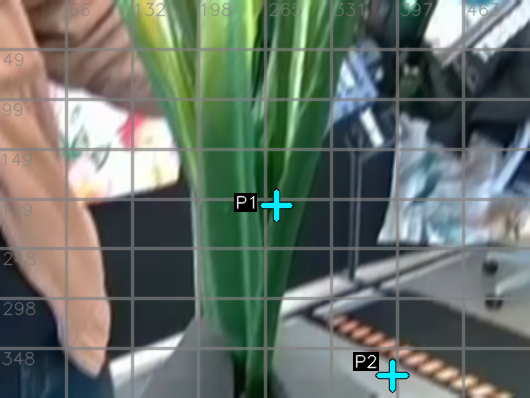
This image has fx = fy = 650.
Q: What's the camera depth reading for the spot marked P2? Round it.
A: 2.2 m.
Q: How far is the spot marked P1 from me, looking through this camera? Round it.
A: 0.1 m, roughly.
